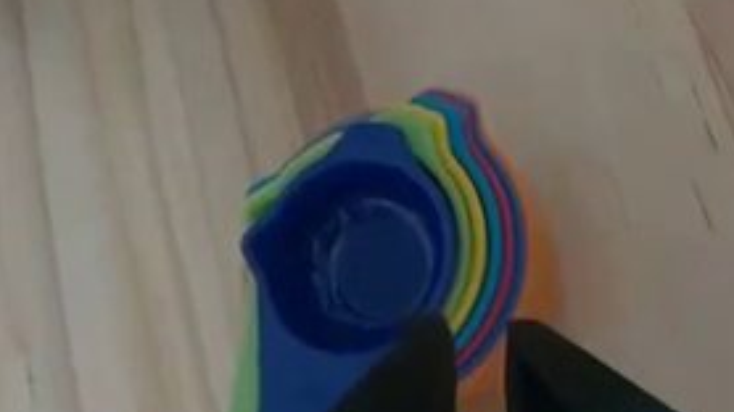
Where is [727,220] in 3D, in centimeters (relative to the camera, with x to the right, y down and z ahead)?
(10.5, 0.4, 24.3)

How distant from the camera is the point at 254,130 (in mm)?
322

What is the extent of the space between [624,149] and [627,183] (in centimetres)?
1.1

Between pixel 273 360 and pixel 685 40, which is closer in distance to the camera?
pixel 273 360

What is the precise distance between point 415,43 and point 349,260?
0.108 meters

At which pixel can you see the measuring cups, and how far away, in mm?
(386,249), 221 mm

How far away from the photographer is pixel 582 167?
0.872ft

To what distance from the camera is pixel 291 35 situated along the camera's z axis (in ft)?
1.069

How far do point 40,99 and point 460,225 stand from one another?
0.239 metres

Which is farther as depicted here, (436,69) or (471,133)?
(436,69)

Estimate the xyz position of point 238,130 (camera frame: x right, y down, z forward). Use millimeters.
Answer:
(-47, -28, 325)

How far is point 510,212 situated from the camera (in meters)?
0.211

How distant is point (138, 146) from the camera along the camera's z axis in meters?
0.345

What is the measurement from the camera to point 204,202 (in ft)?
1.064

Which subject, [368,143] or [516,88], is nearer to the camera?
[368,143]

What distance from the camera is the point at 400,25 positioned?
307mm

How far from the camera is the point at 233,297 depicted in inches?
12.15

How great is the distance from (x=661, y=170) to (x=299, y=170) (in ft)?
0.364
